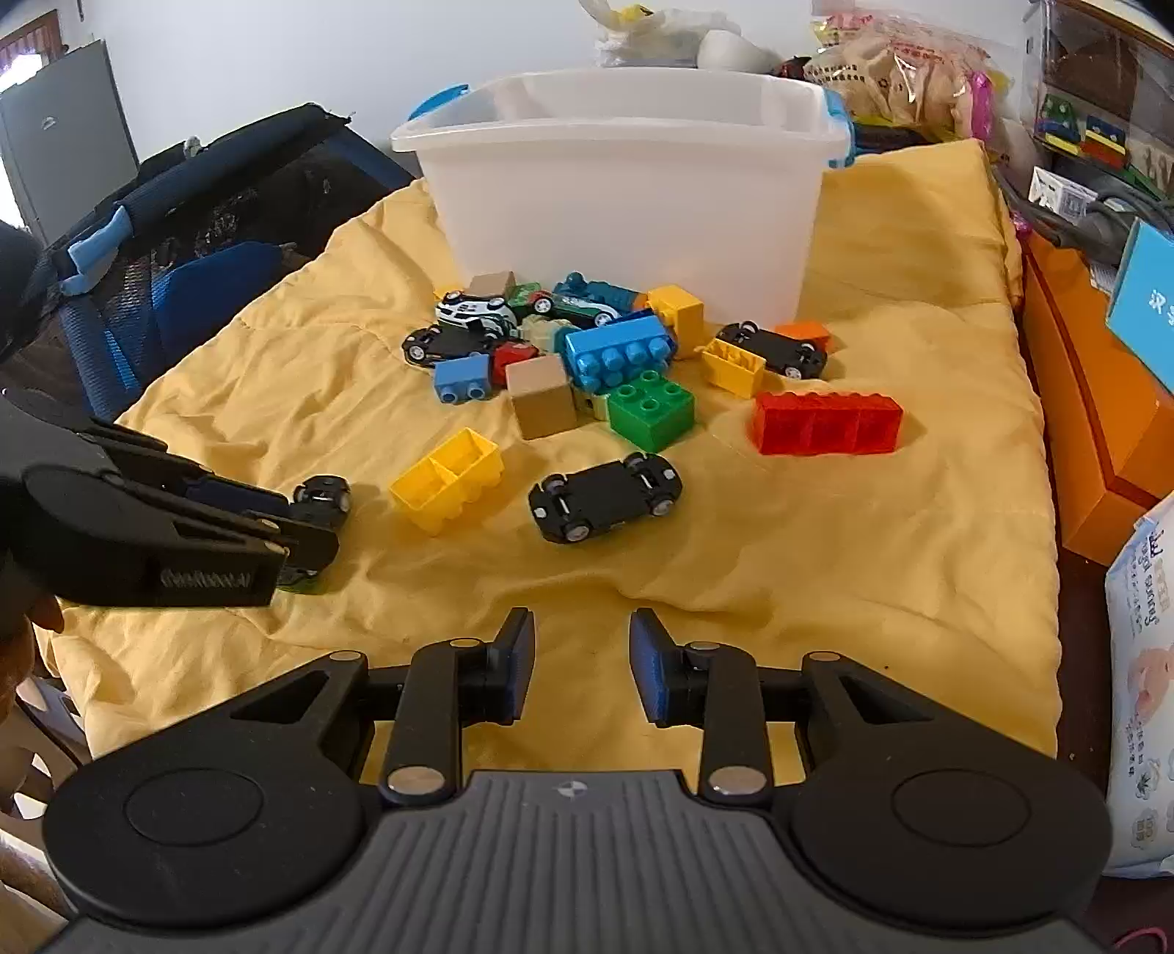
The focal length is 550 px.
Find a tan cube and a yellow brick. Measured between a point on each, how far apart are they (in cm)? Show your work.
Tan cube: pixel (541, 397), depth ≈ 26.2 cm
Yellow brick: pixel (448, 481), depth ≈ 24.5 cm
Gap in the image plane ≈ 5.8 cm
Depth gap = 26.2 - 24.5 = 1.7 cm
Straight-line distance = √(gap in the image plane² + depth gap²) = √(5.8² + 1.7²) = 6.0 cm
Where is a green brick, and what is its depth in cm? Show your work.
Location: (651, 408)
Edges: (617, 433), (684, 388)
Span in the image = √((684 - 617)² + (433 - 388)²) = 81 px
True span ≈ 3.9 cm
Depth = focal length · true span / span in the image = 550 · 3.9 / 81 = 26.5 cm
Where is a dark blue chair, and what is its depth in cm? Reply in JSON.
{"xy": [184, 243], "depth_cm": 88.9}
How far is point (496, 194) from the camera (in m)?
0.303
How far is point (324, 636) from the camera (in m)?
0.206
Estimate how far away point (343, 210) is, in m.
0.942
